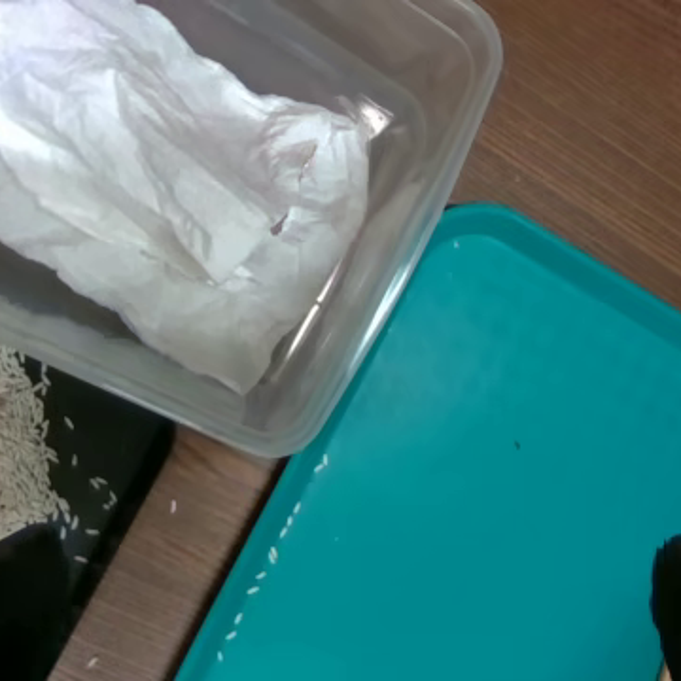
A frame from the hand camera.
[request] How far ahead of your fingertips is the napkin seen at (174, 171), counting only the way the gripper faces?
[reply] 18.4cm
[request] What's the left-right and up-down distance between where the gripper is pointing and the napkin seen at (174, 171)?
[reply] left: 7.6cm; up: 2.5cm
